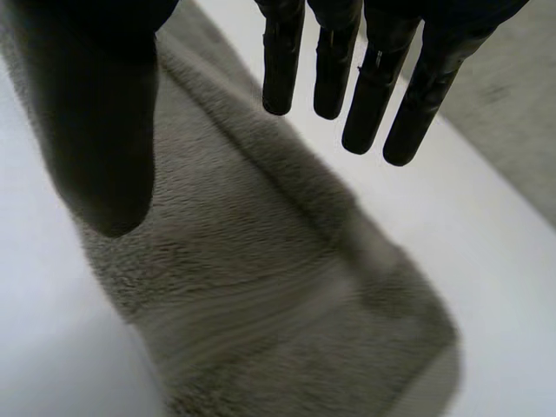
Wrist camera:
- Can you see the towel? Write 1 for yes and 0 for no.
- 1
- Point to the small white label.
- Can't see any small white label
